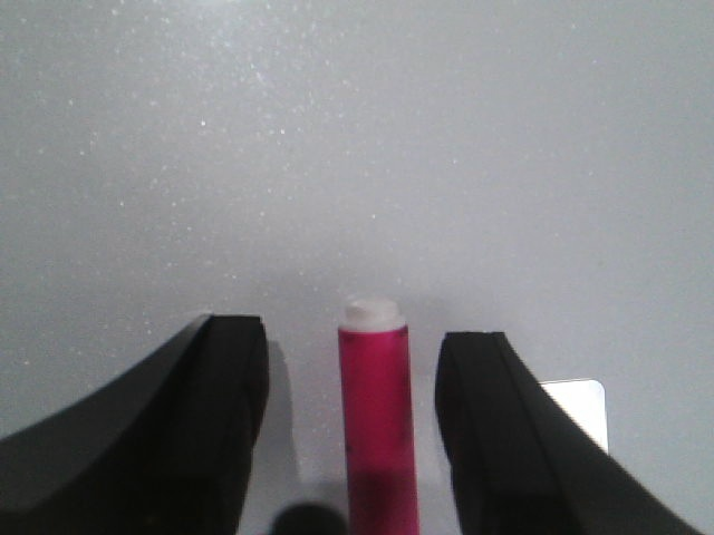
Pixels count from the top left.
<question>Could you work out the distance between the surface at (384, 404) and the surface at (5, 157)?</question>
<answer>9.5 cm</answer>
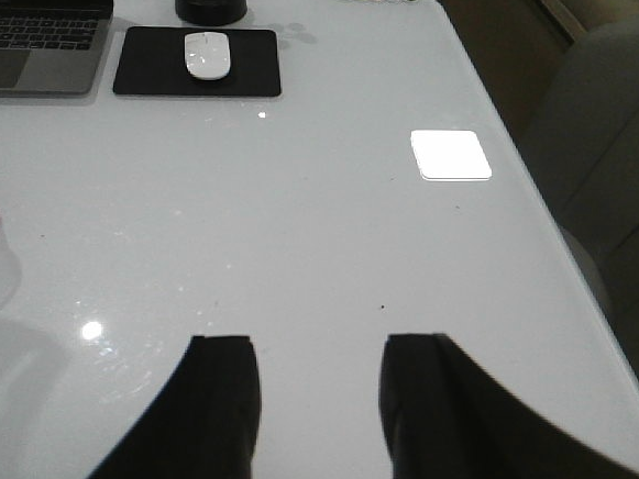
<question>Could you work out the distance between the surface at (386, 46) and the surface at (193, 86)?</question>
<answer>29.3 cm</answer>
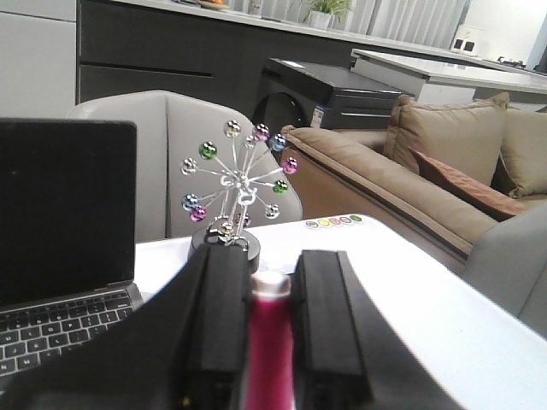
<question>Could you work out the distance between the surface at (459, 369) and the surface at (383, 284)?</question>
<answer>16.4 cm</answer>
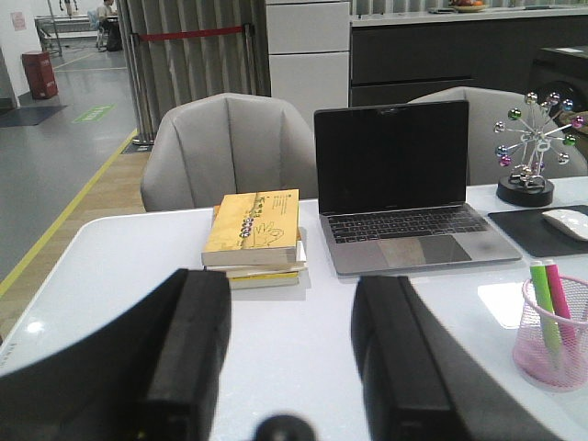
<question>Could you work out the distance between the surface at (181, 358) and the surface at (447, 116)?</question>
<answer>86.2 cm</answer>
